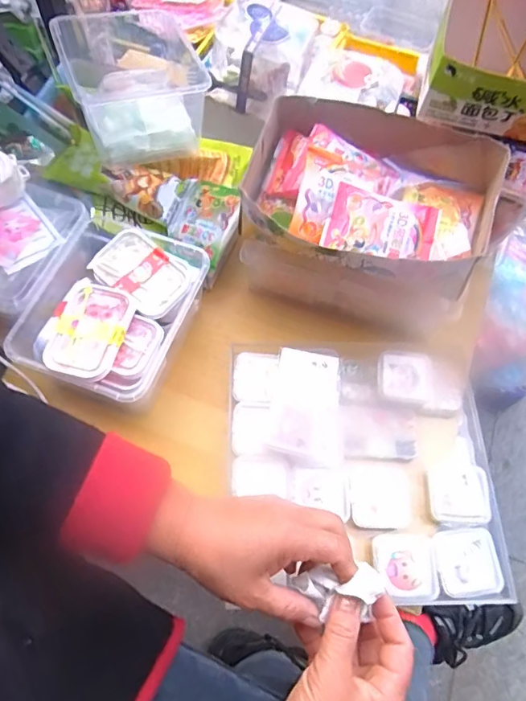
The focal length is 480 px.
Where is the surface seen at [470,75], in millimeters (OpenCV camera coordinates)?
(194, -257, 448)

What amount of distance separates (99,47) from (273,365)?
583mm

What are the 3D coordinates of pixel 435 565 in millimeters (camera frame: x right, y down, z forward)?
(152, 189, 422)

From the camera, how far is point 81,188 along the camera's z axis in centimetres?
54.2

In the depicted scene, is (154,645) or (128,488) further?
(154,645)

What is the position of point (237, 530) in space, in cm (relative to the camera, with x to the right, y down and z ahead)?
(-1.7, 12.1, 32.2)

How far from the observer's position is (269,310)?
553 mm

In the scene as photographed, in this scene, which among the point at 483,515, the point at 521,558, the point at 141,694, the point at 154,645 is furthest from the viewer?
the point at 521,558

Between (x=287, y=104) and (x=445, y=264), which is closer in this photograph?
(x=445, y=264)

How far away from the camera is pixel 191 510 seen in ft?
1.085

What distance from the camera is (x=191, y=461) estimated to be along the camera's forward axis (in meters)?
0.472

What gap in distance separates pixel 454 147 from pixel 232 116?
0.904ft

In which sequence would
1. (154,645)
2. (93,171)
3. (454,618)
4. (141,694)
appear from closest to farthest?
1. (141,694)
2. (154,645)
3. (93,171)
4. (454,618)

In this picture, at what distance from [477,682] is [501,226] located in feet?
2.710

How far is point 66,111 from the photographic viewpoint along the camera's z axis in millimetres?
618

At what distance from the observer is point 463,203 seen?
47.3 cm

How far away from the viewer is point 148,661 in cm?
38.3

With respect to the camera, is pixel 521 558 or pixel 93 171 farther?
pixel 521 558

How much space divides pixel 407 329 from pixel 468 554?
0.229 m

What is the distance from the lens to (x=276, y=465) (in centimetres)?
45.7

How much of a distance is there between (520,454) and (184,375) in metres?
0.843

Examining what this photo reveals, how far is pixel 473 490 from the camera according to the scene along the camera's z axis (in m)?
0.457

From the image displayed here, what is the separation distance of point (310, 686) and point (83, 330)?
0.322 metres
